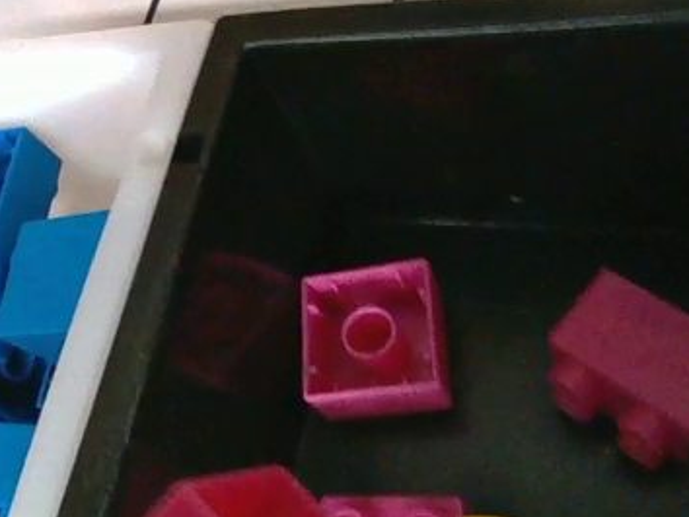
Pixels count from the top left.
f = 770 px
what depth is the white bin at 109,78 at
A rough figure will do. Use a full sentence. The estimated depth of the white bin at 109,78 from the camera is 7 inches.
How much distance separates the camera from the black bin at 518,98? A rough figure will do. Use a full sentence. The distance from the camera to the black bin at 518,98 is 6 inches.
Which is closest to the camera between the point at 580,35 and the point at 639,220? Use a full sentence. Between the point at 580,35 and the point at 639,220, the one closer to the camera is the point at 580,35.
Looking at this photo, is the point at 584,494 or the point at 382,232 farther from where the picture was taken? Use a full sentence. Of the point at 584,494 and the point at 382,232, the one sitting further away is the point at 382,232.
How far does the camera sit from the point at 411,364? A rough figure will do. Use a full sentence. The point at 411,364 sits 7 inches from the camera.
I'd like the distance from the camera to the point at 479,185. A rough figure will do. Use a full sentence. In camera coordinates, the point at 479,185 has a depth of 8 inches.
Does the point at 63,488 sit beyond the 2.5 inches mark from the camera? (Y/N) Y.
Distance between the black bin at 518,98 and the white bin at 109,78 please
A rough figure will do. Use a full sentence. The vector from the black bin at 518,98 to the white bin at 109,78 has a length of 4 inches.
